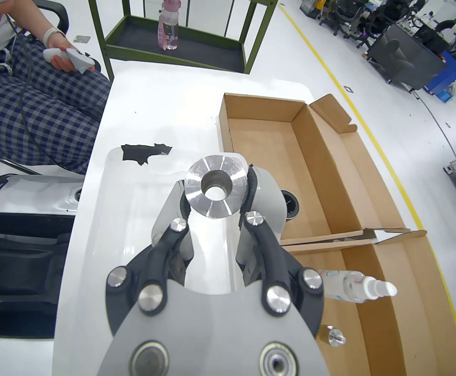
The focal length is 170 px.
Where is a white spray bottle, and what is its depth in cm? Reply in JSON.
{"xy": [352, 285], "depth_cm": 19.9}
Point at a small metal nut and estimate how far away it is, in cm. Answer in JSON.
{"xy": [331, 336], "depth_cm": 21.7}
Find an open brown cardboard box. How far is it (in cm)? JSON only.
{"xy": [270, 150], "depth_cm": 40.5}
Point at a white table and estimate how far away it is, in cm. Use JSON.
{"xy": [171, 93], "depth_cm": 43.7}
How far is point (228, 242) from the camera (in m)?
0.30
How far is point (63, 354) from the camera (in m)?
0.19
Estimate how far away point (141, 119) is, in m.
0.38
